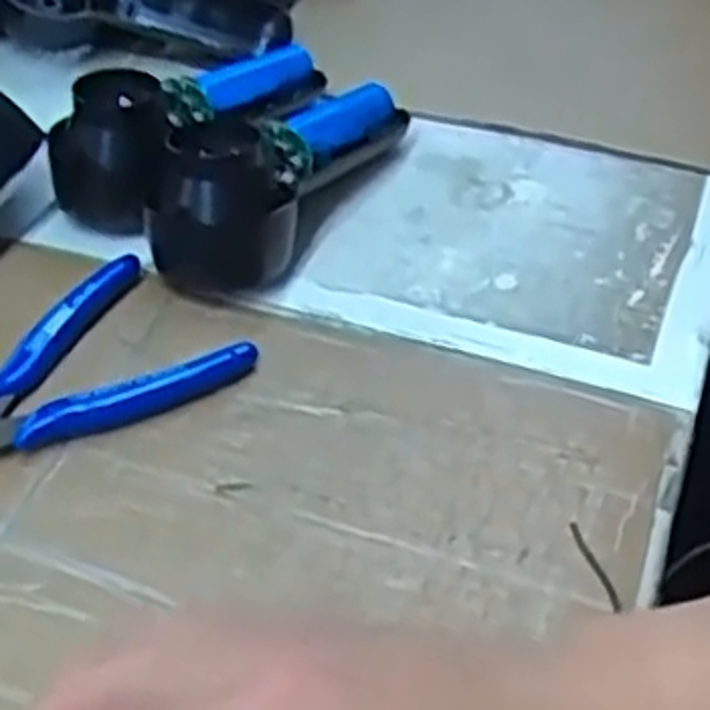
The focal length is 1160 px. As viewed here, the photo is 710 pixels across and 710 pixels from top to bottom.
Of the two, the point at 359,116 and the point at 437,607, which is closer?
the point at 437,607

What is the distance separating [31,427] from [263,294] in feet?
0.366

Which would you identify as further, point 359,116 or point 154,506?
point 359,116

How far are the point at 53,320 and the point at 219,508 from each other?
10.4 cm

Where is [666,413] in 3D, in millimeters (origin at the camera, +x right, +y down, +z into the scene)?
(112, 21, 424)

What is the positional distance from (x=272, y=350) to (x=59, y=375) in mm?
80

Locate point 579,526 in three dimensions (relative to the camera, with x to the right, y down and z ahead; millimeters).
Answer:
(73, 56, 383)

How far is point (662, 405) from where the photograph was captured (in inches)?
16.79

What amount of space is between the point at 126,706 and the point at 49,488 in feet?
0.528

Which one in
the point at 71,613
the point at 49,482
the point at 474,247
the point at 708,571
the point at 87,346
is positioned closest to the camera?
the point at 71,613

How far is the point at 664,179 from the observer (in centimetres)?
52.4

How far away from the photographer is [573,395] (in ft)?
1.401

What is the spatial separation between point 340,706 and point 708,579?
23.09 inches

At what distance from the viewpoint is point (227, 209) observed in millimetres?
444

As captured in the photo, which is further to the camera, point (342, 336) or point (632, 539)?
point (342, 336)

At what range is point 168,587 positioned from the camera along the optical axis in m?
0.365

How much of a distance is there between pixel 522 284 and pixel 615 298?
0.037 metres

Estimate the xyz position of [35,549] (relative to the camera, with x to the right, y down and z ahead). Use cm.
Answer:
(-10.4, 6.3, 37.4)

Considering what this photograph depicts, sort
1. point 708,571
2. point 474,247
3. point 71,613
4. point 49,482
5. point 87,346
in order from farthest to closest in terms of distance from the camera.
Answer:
point 708,571 → point 474,247 → point 87,346 → point 49,482 → point 71,613

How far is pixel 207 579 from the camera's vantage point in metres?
0.368

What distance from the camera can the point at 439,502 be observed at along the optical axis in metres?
0.389

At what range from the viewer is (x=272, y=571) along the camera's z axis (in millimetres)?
371

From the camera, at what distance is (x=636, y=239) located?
497 mm
